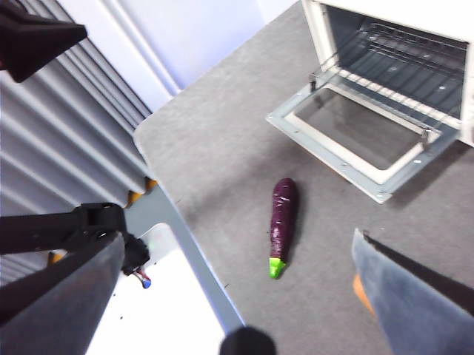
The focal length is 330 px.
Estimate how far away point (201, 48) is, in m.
1.51
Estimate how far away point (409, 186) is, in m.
0.51
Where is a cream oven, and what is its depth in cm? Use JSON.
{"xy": [392, 111], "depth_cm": 55.5}
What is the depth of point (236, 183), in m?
0.65
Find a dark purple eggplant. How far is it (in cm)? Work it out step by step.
Pixel: (282, 219)
Opposite edges: (279, 276), (287, 178)
Apparent size = sqrt((287 - 279)**2 + (276 - 178)**2) = 98 px
Physical size ~ 16.0 cm
Distance = focal length * physical size / apparent size = 330 * 16.0 / 98 = 53.9 cm
